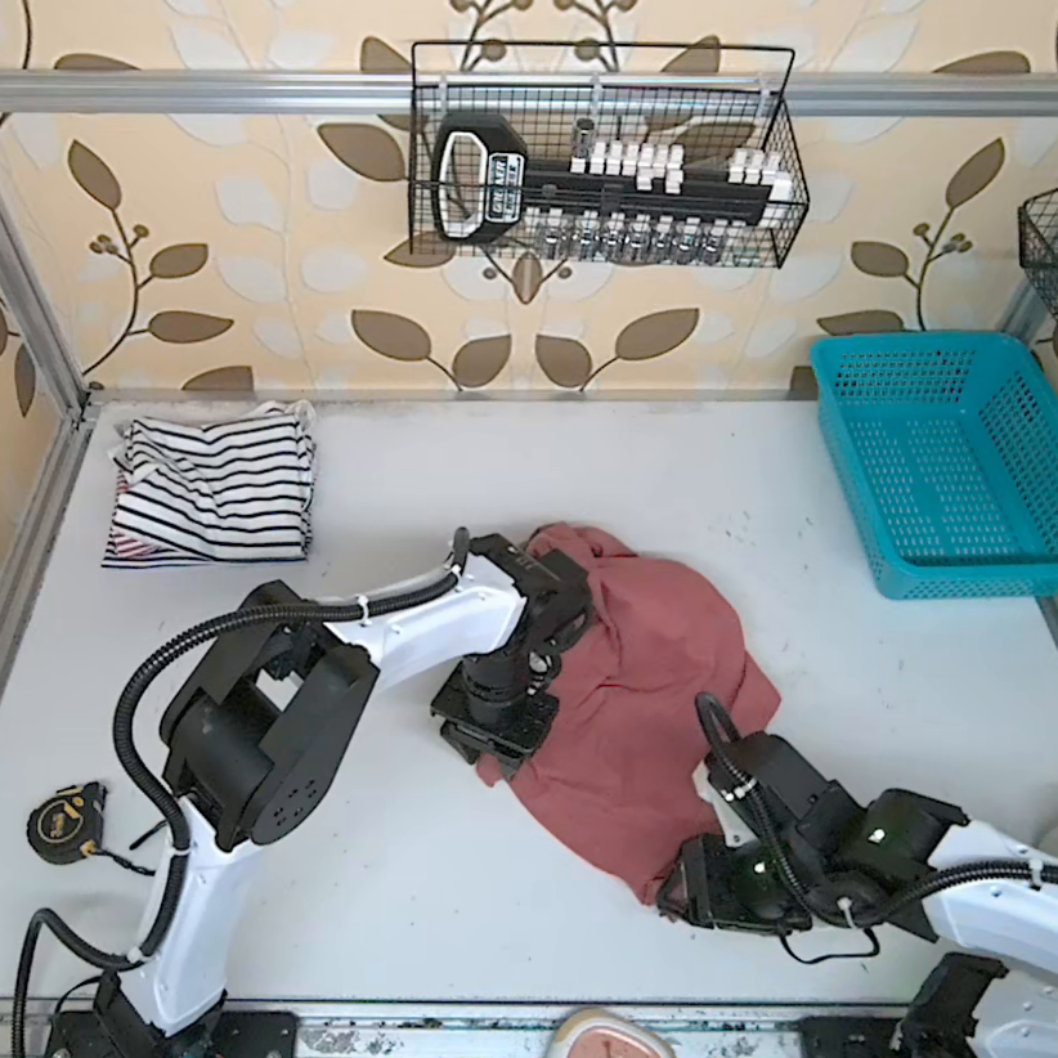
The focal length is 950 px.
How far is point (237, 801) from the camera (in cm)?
53.0
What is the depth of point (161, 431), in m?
1.093
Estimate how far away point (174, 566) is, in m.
1.055
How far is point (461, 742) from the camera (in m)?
0.838
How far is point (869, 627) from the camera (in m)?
1.046
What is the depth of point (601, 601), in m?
0.922
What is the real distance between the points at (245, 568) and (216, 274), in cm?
35.1
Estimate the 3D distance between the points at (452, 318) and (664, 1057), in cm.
80.2
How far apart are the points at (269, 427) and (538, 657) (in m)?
0.444
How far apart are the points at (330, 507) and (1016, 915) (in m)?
0.816
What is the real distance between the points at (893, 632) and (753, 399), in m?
0.365
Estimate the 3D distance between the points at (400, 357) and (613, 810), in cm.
61.5
